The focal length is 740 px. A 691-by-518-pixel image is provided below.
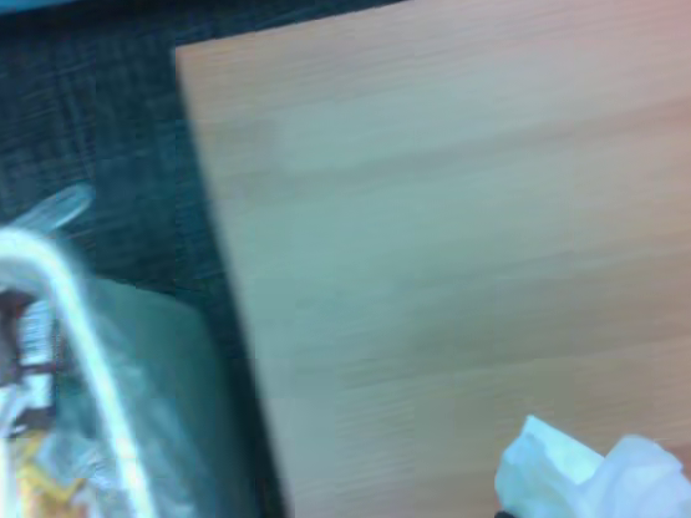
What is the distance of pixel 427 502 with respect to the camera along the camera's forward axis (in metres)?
0.339

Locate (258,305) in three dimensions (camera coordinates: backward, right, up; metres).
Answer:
(-0.356, -0.042, -0.022)

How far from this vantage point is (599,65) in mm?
363

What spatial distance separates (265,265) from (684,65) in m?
0.222

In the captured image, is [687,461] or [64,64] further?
[64,64]

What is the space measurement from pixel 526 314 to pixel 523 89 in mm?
109

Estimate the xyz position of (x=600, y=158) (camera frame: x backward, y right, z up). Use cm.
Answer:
(-35.6, 12.1, 4.8)

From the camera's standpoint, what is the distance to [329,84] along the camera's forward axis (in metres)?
0.370

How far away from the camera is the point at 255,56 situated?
1.227ft

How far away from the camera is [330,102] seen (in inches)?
14.50

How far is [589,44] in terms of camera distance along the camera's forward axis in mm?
365

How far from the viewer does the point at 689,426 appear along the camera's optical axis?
1.104 feet

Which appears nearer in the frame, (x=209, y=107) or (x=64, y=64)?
(x=209, y=107)

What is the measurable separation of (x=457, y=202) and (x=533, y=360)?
82mm

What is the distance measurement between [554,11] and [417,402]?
201 millimetres

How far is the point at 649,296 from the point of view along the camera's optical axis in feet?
1.135

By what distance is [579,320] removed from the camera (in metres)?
0.347

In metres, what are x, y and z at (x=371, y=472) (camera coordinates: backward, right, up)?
(-0.342, 0.012, -0.098)

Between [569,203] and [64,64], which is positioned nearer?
[569,203]

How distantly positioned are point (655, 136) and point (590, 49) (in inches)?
2.06

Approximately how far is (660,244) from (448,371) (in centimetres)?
11.5
